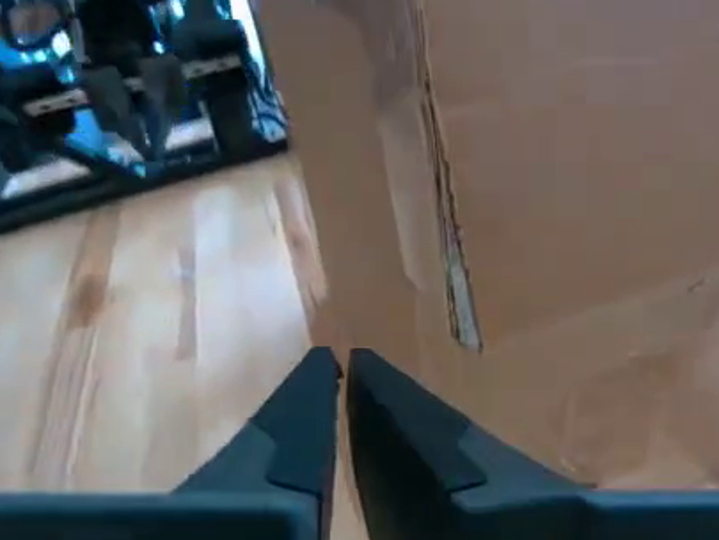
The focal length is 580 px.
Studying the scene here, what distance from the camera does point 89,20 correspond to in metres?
0.408

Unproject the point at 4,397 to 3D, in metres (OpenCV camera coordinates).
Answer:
(-0.283, 0.101, 0.429)

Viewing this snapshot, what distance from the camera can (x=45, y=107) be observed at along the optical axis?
425 mm

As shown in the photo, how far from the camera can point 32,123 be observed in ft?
1.408

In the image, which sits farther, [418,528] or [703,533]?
[418,528]

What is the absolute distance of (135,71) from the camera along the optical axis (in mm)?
423

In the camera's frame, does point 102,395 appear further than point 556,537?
Yes

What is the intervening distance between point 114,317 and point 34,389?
0.088m

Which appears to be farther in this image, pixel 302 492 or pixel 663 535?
pixel 302 492

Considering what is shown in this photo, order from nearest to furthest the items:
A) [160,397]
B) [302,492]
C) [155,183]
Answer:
1. [302,492]
2. [160,397]
3. [155,183]

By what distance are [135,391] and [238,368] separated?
0.079 m

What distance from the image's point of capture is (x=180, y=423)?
0.381 m

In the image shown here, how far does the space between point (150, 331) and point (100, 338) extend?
4.5 centimetres

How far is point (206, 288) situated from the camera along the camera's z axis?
1.641ft

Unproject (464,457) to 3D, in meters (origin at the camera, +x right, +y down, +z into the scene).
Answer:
(0.012, 0.021, 0.067)

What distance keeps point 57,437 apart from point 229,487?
15.85 inches

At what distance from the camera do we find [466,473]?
63 millimetres

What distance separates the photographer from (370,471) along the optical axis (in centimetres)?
8.5

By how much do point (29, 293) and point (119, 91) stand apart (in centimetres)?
24.4

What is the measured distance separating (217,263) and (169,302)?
6.0cm

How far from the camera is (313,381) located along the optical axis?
8.9 centimetres

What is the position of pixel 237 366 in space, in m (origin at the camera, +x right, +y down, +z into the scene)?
(-0.091, 0.072, 0.418)

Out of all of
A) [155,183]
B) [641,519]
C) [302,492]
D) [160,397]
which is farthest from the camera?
[155,183]
